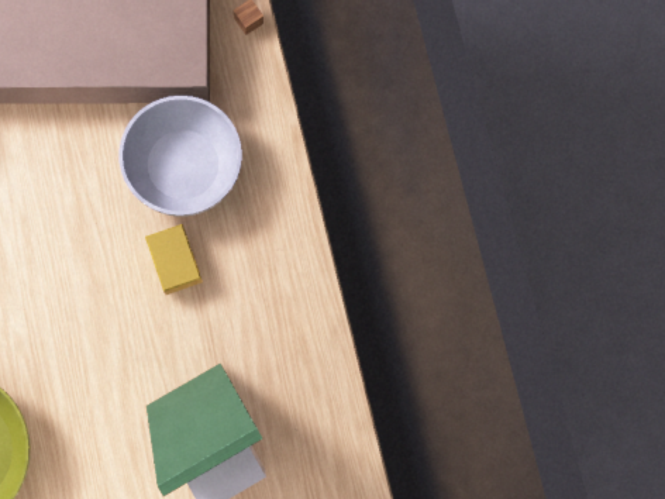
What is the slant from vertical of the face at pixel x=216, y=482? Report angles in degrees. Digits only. 90
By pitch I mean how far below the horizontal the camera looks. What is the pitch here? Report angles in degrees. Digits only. 80
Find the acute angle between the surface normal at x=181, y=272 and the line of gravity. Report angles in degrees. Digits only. 0
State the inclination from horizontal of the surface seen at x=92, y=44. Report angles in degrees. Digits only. 0
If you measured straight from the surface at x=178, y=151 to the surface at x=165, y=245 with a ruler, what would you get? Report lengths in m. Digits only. 0.093
